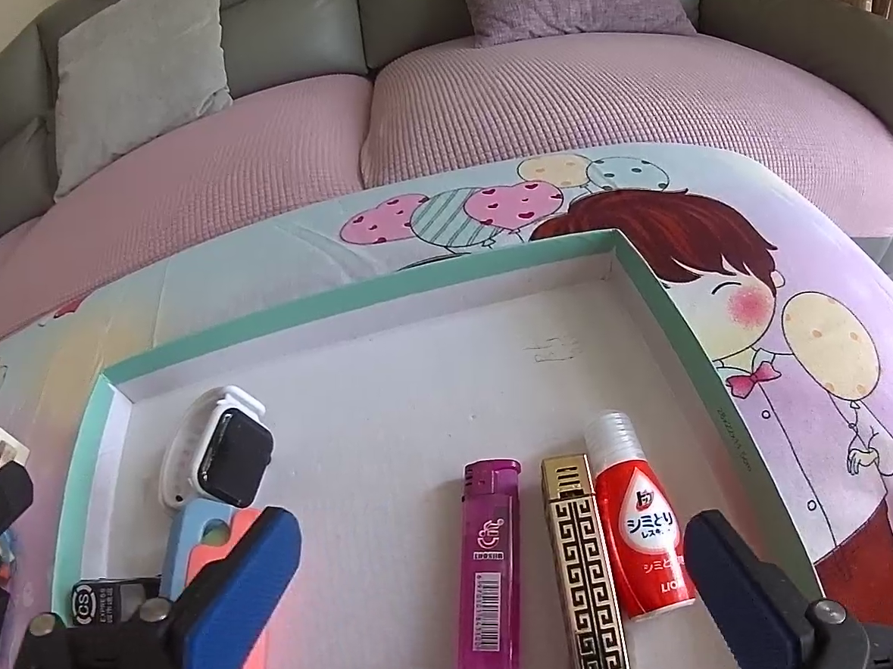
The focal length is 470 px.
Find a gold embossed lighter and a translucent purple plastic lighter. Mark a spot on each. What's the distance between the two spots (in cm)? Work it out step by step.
Gold embossed lighter: pixel (582, 564), depth ~ 13.2 cm
Translucent purple plastic lighter: pixel (489, 591), depth ~ 13.8 cm
Difference in the image plane ~ 3.1 cm
Depth difference = 13.8 - 13.2 = 0.6 cm
Straight-line distance = sqrt(difference in the image plane**2 + depth difference**2) = sqrt(3.1**2 + 0.6**2) = 3.2 cm
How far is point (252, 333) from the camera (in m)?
0.207
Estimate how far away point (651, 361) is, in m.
0.197
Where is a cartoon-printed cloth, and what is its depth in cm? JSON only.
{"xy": [860, 414], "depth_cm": 16.0}
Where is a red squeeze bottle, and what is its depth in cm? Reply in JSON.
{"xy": [641, 523], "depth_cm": 13.8}
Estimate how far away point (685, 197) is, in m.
0.269
